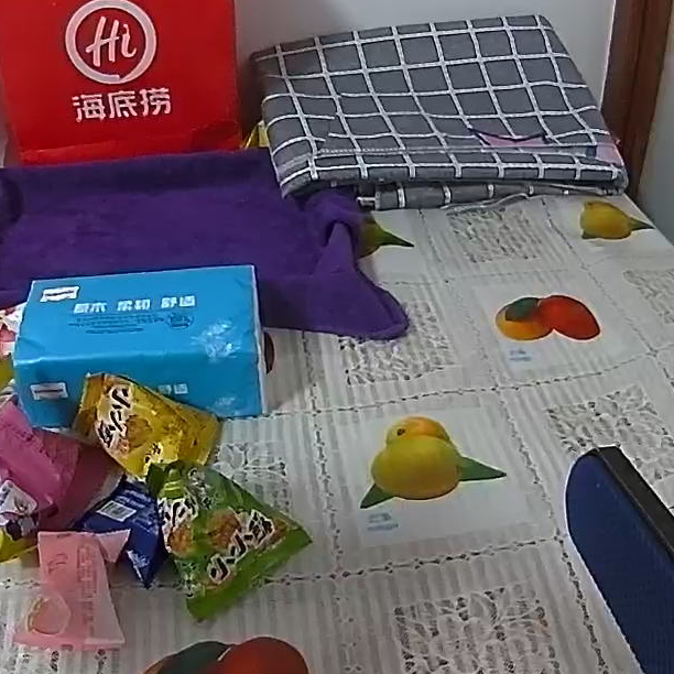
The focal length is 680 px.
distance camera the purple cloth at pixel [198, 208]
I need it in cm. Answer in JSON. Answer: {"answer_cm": 61.9}
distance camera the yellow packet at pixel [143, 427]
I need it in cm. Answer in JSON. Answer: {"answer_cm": 36.7}
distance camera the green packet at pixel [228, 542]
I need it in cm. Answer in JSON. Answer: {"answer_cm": 30.2}
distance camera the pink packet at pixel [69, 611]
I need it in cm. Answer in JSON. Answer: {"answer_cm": 28.2}
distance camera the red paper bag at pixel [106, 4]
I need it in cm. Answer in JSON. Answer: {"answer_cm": 56.3}
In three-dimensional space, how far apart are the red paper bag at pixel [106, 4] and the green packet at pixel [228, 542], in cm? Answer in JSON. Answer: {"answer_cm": 46.3}
